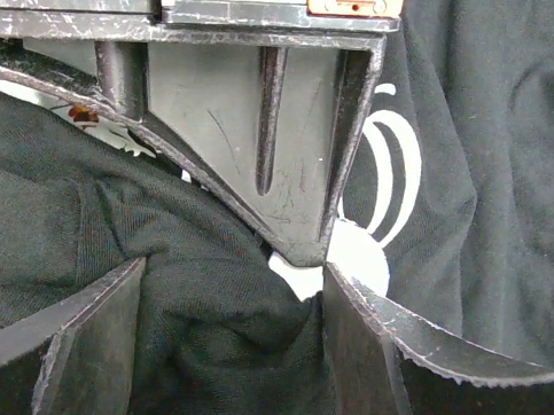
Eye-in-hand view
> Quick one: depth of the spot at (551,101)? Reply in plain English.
Looks like 16.7 cm.
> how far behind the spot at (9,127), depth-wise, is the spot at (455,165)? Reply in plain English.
By about 3.3 cm.
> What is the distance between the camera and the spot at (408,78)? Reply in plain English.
Roughly 15.2 cm from the viewpoint.
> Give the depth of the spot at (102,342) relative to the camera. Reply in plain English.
Around 10.4 cm.
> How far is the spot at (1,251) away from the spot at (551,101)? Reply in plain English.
Estimated: 19.0 cm.
